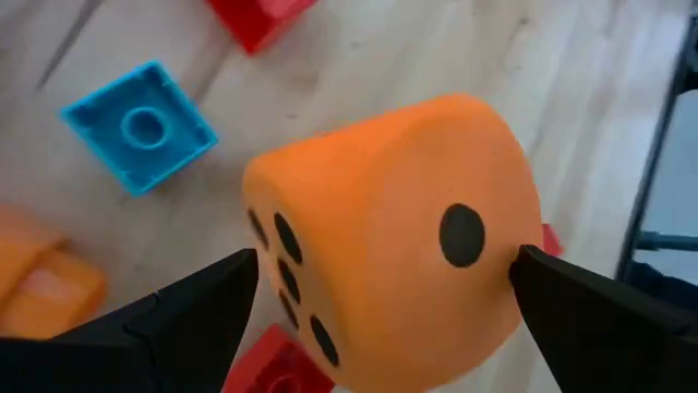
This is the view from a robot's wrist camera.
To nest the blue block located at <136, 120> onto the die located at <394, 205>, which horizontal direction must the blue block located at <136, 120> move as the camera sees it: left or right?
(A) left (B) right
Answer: B
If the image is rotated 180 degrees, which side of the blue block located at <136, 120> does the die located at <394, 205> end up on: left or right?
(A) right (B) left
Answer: B
